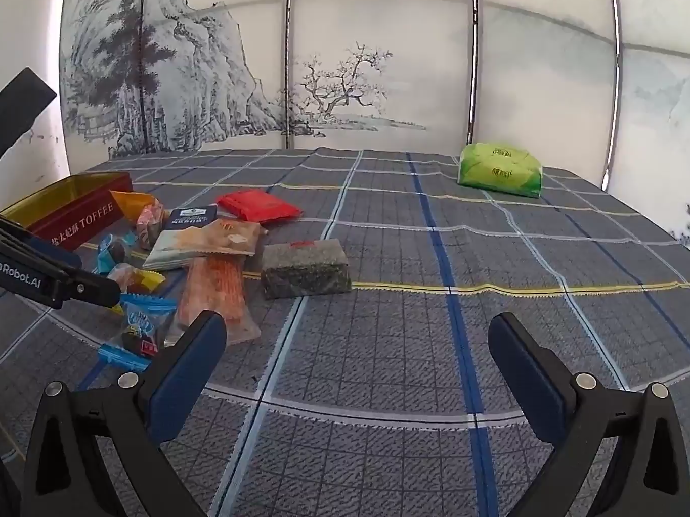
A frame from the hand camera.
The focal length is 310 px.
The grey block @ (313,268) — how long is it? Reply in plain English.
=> The object referred to as the grey block @ (313,268) is roughly 6.0 cm long.
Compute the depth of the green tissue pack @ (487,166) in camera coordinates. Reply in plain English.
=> The depth at the green tissue pack @ (487,166) is 44.8 cm.
